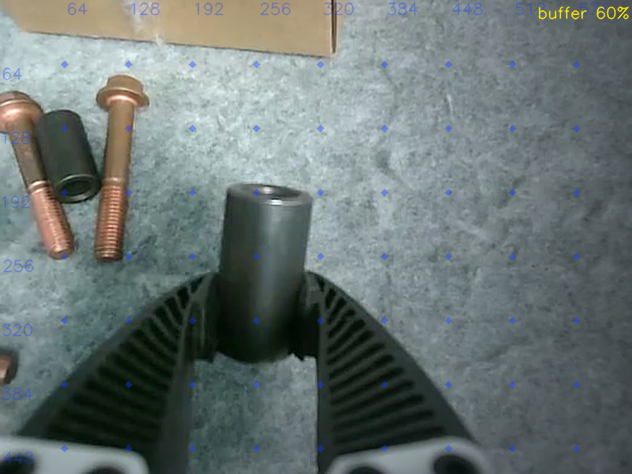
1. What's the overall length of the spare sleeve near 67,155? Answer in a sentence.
I'd guess 3.8 centimetres.
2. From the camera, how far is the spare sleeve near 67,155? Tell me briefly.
Maybe 20.4 centimetres.
